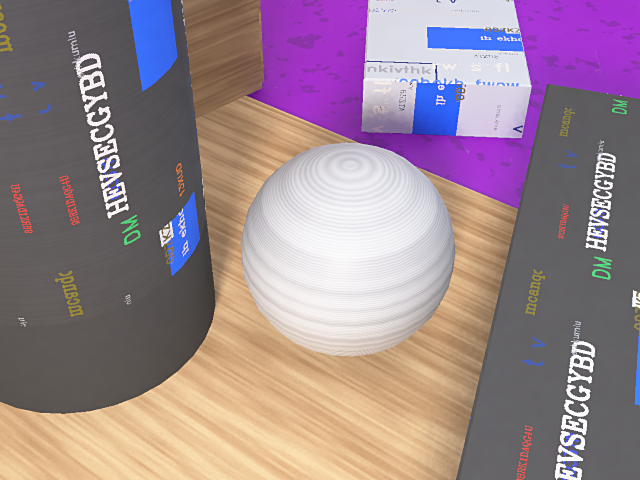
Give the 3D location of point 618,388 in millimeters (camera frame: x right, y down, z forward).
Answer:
(71, 35, 205)

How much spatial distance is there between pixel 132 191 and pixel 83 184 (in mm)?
15

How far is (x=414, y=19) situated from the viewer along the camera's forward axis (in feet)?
1.302

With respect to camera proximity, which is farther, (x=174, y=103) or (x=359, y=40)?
(x=359, y=40)

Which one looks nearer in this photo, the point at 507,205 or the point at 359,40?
the point at 507,205

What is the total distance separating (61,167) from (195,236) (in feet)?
0.201

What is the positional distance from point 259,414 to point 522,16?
0.286 meters

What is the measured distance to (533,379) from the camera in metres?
0.207

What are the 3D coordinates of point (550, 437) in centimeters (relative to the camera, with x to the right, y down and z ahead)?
(5.2, 4.5, 19.4)

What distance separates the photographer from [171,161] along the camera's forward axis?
232 mm

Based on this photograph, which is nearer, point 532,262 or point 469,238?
point 532,262

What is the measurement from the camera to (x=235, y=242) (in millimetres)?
322

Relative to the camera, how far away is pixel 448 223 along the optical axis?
10.18 inches

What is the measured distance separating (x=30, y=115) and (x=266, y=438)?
4.69 inches

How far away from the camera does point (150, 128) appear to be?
0.218 m

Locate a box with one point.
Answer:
(445, 69)

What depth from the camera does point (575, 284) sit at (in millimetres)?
230

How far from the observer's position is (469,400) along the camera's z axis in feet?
0.882
